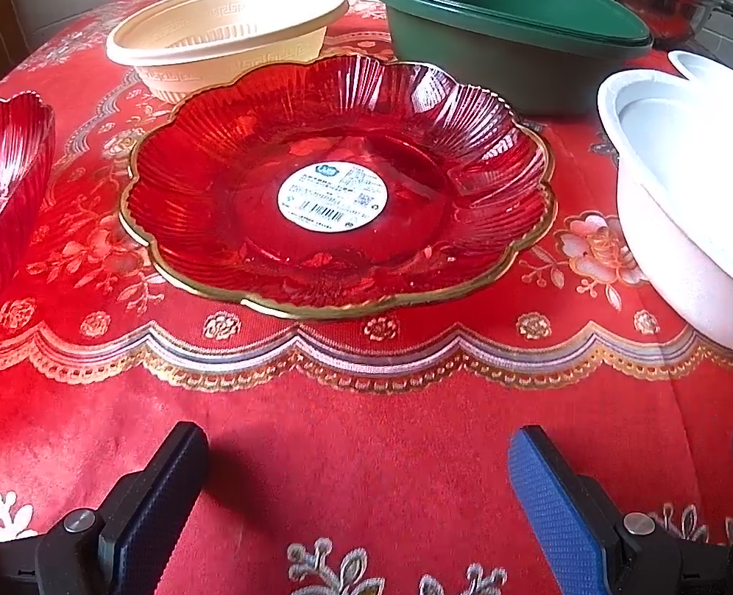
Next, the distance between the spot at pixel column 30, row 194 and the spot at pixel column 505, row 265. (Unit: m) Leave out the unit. 0.178
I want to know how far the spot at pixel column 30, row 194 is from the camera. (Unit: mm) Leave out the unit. 143
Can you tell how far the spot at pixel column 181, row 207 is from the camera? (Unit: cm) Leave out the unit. 16.1
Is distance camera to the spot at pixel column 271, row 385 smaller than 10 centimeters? No.
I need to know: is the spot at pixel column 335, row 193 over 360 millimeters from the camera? No.
